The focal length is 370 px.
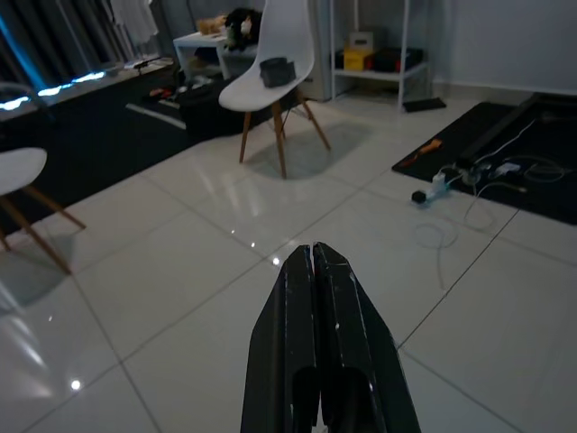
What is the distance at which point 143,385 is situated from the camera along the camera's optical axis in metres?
0.966

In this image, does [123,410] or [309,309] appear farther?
[123,410]

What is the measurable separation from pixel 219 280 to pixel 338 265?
1164mm

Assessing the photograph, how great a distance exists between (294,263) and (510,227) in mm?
1334

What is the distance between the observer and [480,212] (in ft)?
4.202

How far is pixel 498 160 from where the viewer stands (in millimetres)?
1494

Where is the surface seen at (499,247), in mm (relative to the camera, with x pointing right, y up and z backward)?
(660, -95, -1146)

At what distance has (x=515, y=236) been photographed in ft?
3.850

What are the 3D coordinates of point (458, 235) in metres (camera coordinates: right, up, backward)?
(0.560, -0.061, -1.211)

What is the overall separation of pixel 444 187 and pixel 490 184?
7.30 inches

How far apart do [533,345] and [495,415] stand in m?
0.215

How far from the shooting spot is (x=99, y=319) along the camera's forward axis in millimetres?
1159

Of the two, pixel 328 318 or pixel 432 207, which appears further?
pixel 432 207

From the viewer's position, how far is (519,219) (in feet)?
4.042

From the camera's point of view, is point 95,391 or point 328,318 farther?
point 95,391

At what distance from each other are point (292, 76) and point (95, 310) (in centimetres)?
115.5

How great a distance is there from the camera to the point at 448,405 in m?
0.825

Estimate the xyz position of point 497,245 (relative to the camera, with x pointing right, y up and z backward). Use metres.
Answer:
(0.659, -0.090, -1.154)

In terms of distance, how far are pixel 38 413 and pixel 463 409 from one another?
1.060 m

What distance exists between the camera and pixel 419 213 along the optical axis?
1.325 meters

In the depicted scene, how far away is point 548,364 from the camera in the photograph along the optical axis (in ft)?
2.826

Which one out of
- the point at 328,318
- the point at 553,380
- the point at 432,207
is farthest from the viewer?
the point at 432,207

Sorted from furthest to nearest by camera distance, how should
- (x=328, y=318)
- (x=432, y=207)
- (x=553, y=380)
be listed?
(x=432, y=207), (x=553, y=380), (x=328, y=318)
